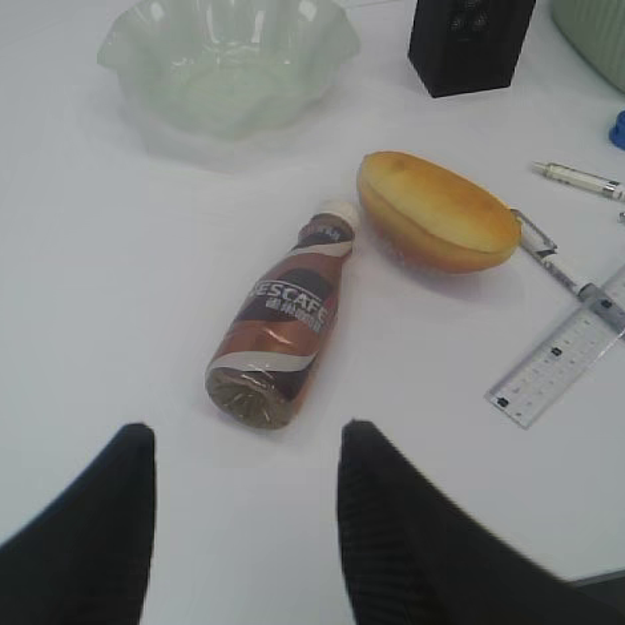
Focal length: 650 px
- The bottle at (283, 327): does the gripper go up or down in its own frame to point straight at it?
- down
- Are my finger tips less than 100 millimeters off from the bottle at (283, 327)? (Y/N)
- N
